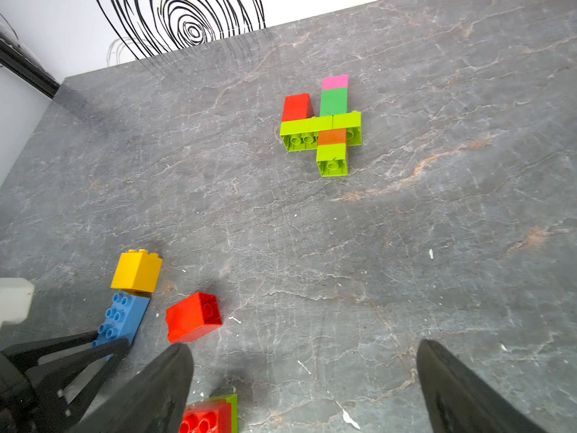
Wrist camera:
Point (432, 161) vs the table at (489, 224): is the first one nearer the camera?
No
